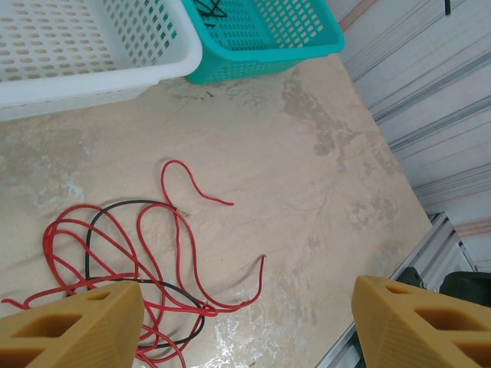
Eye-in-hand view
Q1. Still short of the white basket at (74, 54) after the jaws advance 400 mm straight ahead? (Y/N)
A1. N

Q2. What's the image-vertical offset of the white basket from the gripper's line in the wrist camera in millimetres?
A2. up by 56

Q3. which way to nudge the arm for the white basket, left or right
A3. left

